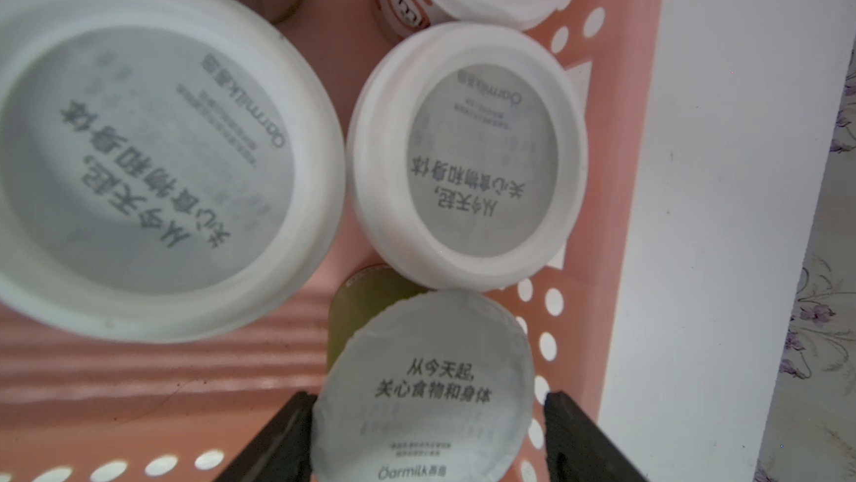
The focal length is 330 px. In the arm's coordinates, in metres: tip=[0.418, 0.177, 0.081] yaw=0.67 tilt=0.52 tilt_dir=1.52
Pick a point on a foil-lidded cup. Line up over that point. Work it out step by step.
Foil-lidded cup: at (425, 378)
Spot straight below the gripper: (422, 410)
Gap right in the image ≈ -0.002 m
Gap up in the image ≈ 0.013 m
Image right, in the arm's axes = (cos(yaw), sin(yaw)) = (cos(0.67), sin(0.67)) = (0.784, 0.621)
Image up, in the arm's axes = (-sin(yaw), cos(yaw)) = (-0.621, 0.784)
Move = gap right · image right + gap up · image up = -0.002 · (0.784, 0.621) + 0.013 · (-0.621, 0.784) = (-0.010, 0.009) m
New position = tip + move = (0.418, 0.177) + (-0.010, 0.009) = (0.408, 0.186) m
Distance to move = √((-0.010)² + 0.009²) = 0.013 m
Lined up before moving (within 0.02 m)? 0.013 < 0.02, so yes
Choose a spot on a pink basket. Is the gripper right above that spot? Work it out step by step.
Pink basket: at (103, 480)
Spot straight below the gripper: (422, 410)
Gap right in the image ≈ -0.106 m
Gap up in the image ≈ -0.047 m
Image right, in the arm's axes = (cos(yaw), sin(yaw)) = (cos(0.67), sin(0.67)) = (0.784, 0.621)
Image up, in the arm's axes = (-sin(yaw), cos(yaw)) = (-0.621, 0.784)
Move = gap right · image right + gap up · image up = -0.106 · (0.784, 0.621) + (-0.047) · (-0.621, 0.784) = (-0.054, -0.103) m
New position = tip + move = (0.418, 0.177) + (-0.054, -0.103) = (0.364, 0.074) m
Distance to move = √((-0.054)² + (-0.103)²) = 0.116 m
Lined up (within 0.02 m)? 0.116 ≥ 0.02, so no
